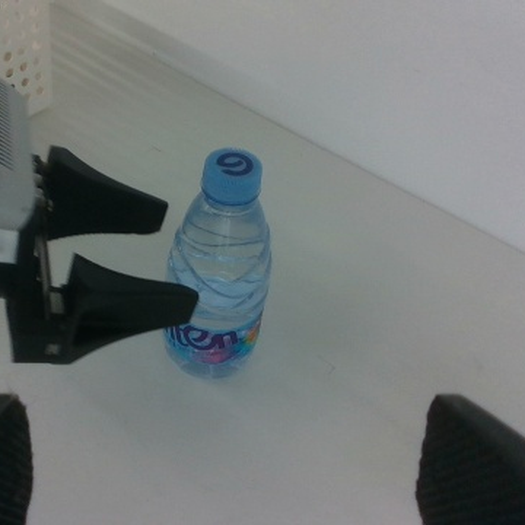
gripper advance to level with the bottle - 23.6 centimetres
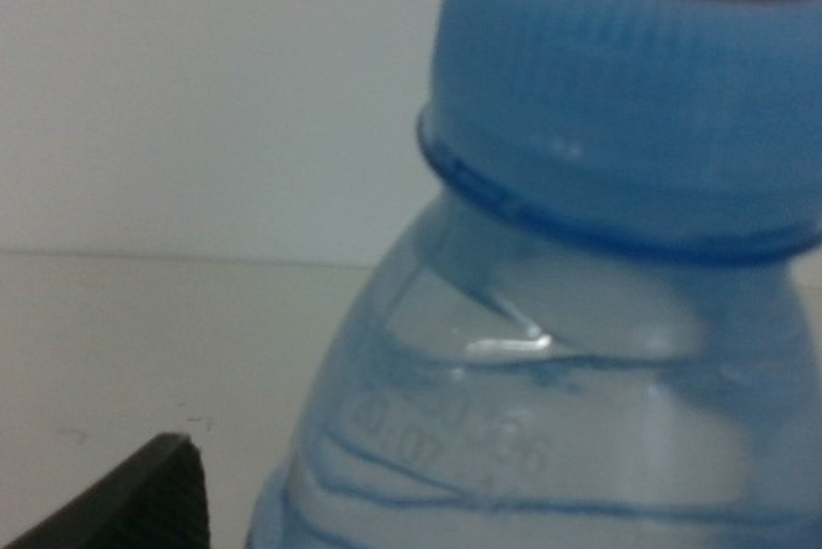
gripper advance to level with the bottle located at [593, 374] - 16.3 centimetres
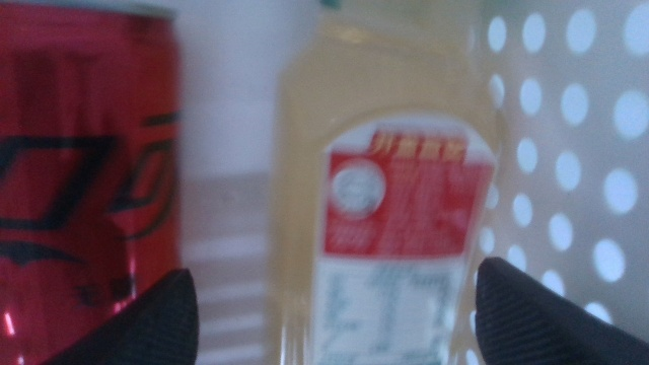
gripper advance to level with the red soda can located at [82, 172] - 4.7 centimetres
